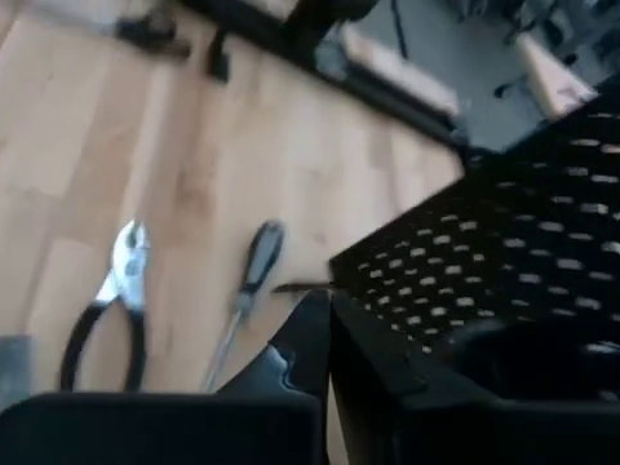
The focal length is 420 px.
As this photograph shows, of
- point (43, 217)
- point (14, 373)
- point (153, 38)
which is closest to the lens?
point (14, 373)

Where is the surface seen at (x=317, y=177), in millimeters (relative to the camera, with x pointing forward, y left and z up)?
(524, -8, 69)

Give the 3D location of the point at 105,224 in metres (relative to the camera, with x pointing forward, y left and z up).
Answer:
(0.347, 0.176, 0.007)

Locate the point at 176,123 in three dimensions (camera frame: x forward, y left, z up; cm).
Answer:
(43.7, 14.3, 11.7)

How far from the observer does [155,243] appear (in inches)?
14.38

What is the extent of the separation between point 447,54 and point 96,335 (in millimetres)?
3025

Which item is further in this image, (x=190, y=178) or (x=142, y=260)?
(x=190, y=178)

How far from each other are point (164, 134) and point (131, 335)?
0.685 feet

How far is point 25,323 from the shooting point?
283 millimetres

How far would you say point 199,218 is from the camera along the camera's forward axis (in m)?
0.402

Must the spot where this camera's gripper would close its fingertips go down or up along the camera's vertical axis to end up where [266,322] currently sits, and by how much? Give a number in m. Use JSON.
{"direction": "down", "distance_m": 0.067}

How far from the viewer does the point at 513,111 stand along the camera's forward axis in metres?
3.043

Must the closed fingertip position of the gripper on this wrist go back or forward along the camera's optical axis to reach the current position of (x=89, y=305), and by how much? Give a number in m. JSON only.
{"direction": "forward", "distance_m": 0.201}

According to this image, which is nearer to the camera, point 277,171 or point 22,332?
point 22,332

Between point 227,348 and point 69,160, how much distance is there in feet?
0.708

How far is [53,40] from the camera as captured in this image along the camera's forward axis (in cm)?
39.7

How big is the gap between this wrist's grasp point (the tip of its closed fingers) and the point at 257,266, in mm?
286

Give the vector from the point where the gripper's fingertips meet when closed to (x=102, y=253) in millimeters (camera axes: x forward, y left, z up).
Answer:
(225, 177, 1)

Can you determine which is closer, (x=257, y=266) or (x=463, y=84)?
(x=257, y=266)

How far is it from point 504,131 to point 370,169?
2.563 metres

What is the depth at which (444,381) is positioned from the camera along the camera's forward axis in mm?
62

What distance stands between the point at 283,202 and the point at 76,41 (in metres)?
0.271

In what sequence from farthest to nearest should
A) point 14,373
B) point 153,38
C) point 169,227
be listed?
point 153,38, point 169,227, point 14,373

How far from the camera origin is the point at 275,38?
0.574 meters

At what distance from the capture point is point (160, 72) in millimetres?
456

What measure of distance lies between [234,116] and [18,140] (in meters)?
0.228

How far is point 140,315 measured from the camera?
32.7cm
